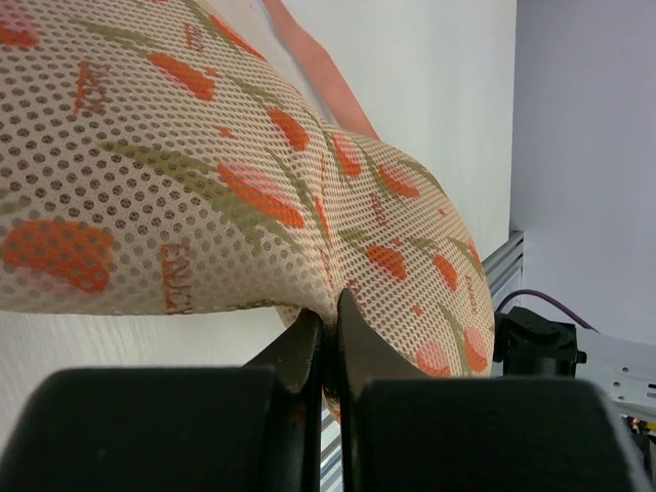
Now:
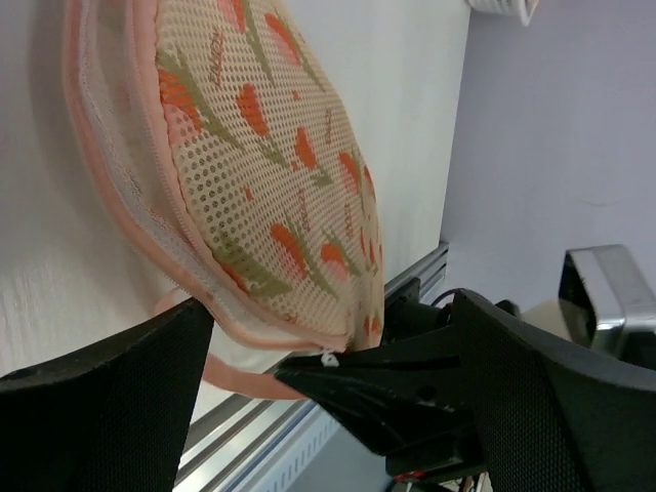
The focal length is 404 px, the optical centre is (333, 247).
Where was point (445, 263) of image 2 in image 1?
[521, 254]
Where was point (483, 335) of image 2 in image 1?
on the gripper
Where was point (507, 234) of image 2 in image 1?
[588, 218]
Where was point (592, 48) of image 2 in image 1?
out of view
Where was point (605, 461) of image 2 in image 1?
on the gripper
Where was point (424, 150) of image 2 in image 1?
[474, 149]
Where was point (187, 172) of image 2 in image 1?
moved
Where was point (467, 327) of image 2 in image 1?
on the gripper
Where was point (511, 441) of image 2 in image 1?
on the gripper
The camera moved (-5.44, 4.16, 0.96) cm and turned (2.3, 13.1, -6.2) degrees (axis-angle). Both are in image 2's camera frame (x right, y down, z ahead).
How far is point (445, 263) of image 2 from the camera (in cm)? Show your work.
Same point in image 1: (521, 254)
Lens distortion: small
With the camera's turn undone = (521, 254) rotated by (-2.3, -13.1, 6.2) degrees = (416, 283)
Disparity in x = 416 - 445 = -29 px
Pixels from centre = 416 - 333 = 83 px
Depth = (focal length * move right - pixels from centre * move ahead) / disparity = (404 * (-5.44) - 83 * 0.96) / (-29) = (-2197.76 - 79.68) / (-29) = -2277.44 / (-29) = 78.5 cm
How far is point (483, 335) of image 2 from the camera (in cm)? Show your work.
Same point in image 1: it moves with the camera, so can't triangulate
Depth ~ 11.8 cm
